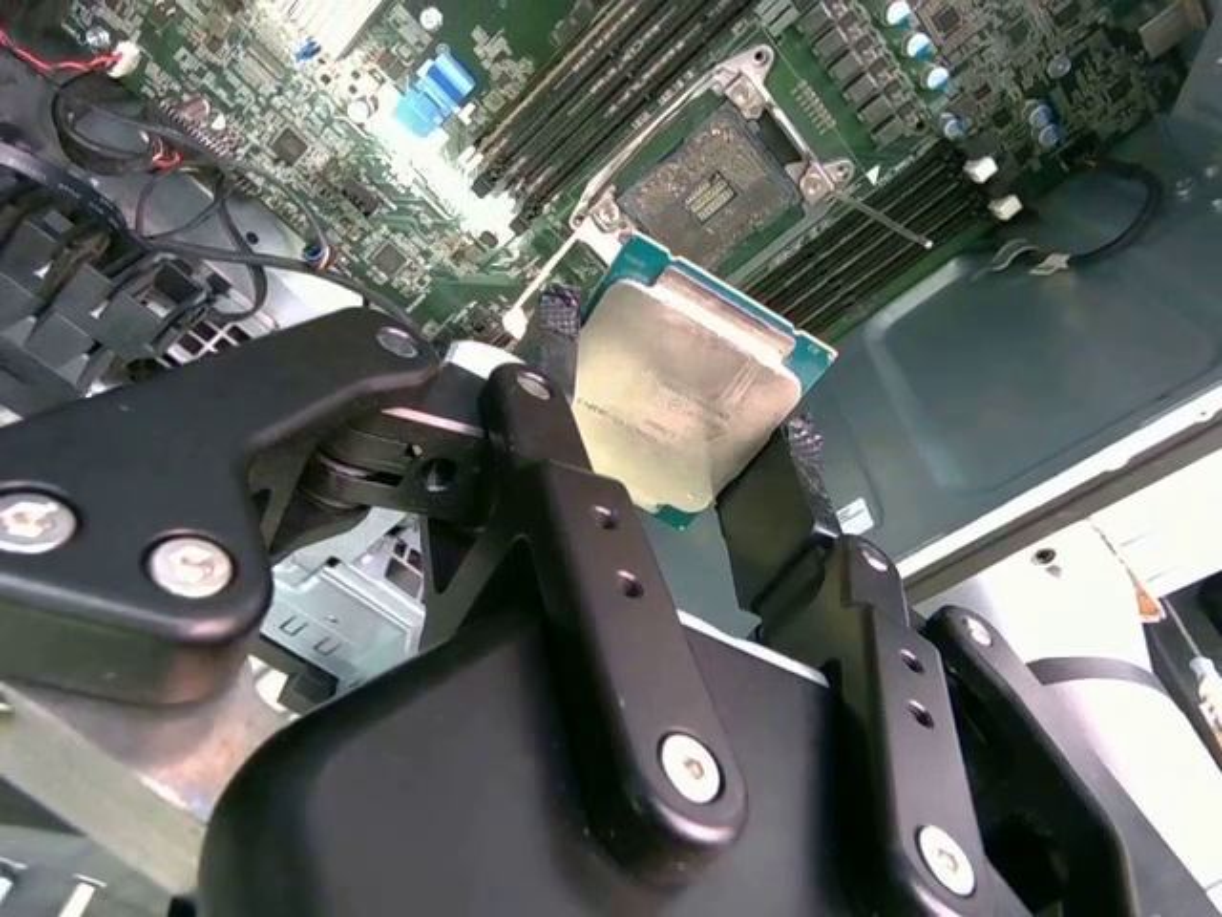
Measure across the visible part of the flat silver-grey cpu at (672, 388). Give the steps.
Physical size ≈ 4.3 cm
Edge pixels: (579, 330), (764, 445)
Apparent size = sqrt((764 - 579)^2 + (445 - 330)^2) = 218 px
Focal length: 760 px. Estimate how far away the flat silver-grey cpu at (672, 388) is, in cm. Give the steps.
Depth = focal length * physical size / apparent size = 760 * 4.3 / 218 = 15.0 cm
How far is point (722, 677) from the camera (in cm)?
8.4
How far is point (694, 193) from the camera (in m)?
0.312
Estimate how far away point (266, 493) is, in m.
0.086
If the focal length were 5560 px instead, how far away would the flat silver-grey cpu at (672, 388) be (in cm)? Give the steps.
Depth = focal length * physical size / apparent size = 5560 * 4.3 / 218 = 109.7 cm
